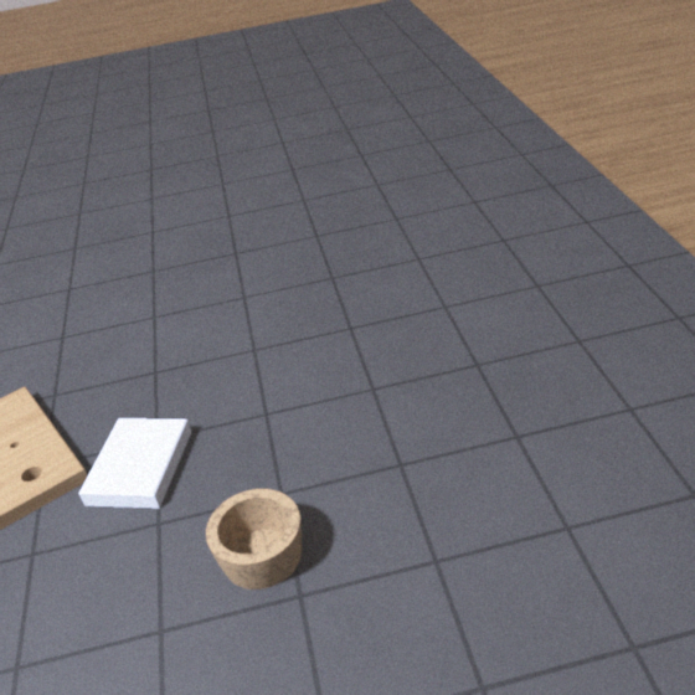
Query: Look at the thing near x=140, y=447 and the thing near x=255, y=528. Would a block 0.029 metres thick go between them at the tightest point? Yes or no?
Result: Yes.
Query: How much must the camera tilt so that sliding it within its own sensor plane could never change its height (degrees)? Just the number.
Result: 53
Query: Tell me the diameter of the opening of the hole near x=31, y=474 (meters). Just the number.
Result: 0.010
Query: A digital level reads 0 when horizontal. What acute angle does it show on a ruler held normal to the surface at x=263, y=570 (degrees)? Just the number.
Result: 6
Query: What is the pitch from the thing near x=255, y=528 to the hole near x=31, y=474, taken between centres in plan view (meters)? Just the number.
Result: 0.130
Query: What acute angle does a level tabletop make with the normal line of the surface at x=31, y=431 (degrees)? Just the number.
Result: 90
